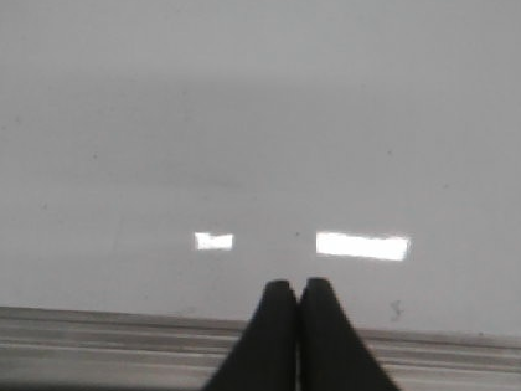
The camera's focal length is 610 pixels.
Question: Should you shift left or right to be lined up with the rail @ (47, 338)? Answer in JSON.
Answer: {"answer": "left"}

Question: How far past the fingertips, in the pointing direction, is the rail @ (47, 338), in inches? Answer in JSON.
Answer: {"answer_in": 1.3}

